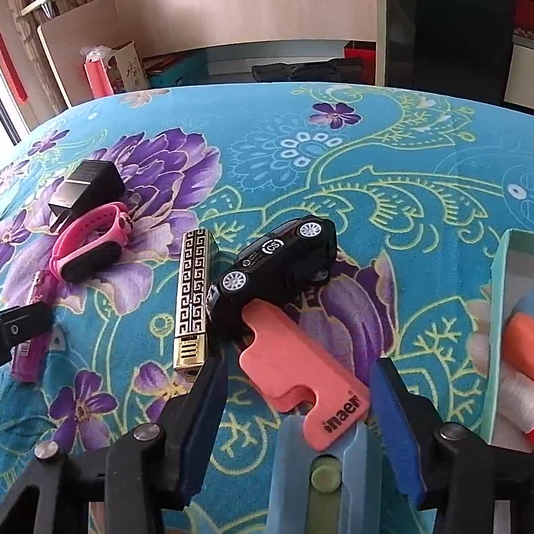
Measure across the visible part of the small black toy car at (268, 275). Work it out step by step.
Actual size: about 7.1 cm
Opposite edges: (207, 312), (336, 234)
Size in the image = sqrt((336 - 207)^2 + (312 - 234)^2) = 151 px
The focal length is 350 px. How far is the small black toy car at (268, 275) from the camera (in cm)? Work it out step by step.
Depth = focal length * actual size / size in the image = 350 * 7.1 / 151 = 16.5 cm
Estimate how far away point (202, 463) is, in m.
0.08
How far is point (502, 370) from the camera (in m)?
0.12
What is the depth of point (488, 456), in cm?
6.3
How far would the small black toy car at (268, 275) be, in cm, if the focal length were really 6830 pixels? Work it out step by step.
Depth = focal length * actual size / size in the image = 6830 * 7.1 / 151 = 321.1 cm
